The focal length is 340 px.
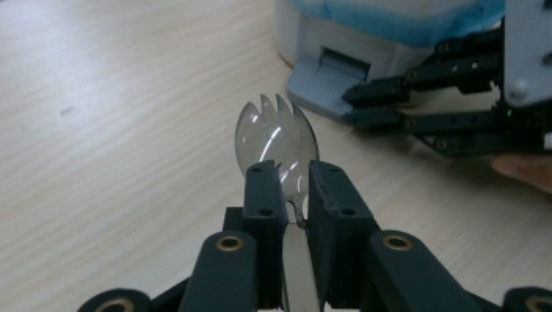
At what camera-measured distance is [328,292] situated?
3.20 inches

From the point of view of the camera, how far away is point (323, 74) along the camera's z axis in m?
0.274

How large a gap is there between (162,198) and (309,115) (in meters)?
0.125

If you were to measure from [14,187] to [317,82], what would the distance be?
0.225 m

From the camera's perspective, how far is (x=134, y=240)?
0.653 ft

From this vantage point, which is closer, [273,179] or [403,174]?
[273,179]

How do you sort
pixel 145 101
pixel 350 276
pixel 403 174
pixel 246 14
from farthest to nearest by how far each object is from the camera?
pixel 246 14 → pixel 145 101 → pixel 403 174 → pixel 350 276

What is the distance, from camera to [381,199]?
22.4 cm

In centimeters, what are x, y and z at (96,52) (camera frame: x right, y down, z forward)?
(-16.0, -9.2, 29.9)

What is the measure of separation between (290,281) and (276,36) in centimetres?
25.6

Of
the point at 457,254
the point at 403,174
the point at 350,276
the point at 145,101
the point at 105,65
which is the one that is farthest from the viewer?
the point at 105,65

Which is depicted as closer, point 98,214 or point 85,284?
point 85,284

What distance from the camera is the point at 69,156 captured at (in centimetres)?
23.3

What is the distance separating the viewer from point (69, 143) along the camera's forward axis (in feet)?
0.785

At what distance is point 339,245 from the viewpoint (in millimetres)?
78

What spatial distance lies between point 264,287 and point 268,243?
0.036 feet

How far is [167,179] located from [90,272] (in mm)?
71

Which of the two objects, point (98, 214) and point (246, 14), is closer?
point (98, 214)

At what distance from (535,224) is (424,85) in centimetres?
11.4

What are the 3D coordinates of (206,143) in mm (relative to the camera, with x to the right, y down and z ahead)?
(-51, -9, 245)

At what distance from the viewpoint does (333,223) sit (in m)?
0.078

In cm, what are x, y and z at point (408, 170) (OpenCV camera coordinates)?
(9.2, 1.0, 24.0)

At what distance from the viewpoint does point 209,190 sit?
22.2 centimetres
